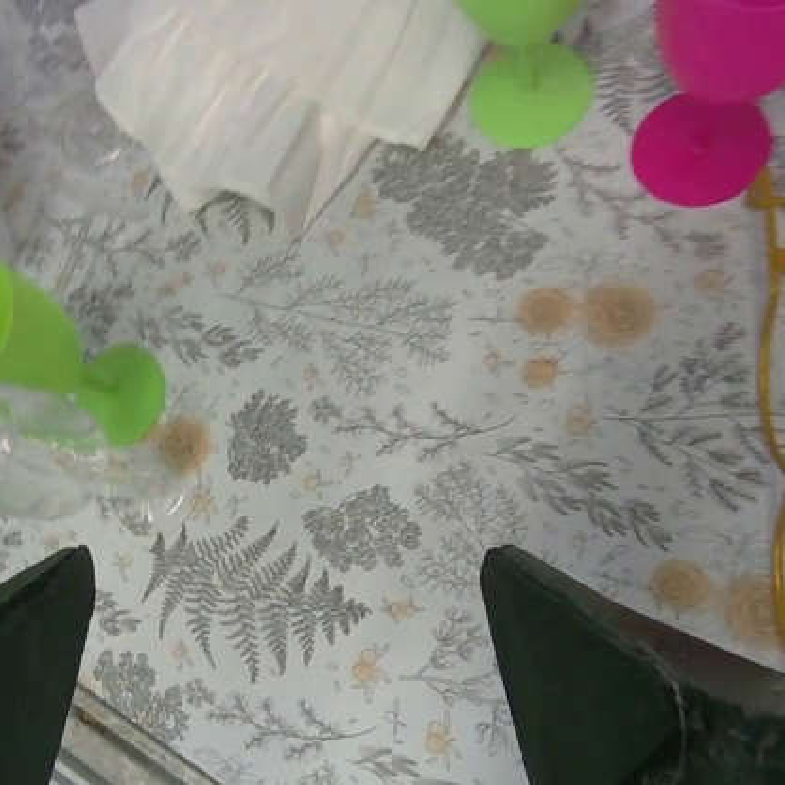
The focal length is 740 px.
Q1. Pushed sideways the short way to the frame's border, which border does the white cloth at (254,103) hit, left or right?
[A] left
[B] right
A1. [A]

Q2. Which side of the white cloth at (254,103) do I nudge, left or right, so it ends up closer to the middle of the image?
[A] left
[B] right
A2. [A]

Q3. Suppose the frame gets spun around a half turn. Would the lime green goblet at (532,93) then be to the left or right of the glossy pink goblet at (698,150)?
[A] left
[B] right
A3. [B]

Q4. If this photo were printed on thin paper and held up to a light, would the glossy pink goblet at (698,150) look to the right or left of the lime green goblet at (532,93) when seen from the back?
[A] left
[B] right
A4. [A]

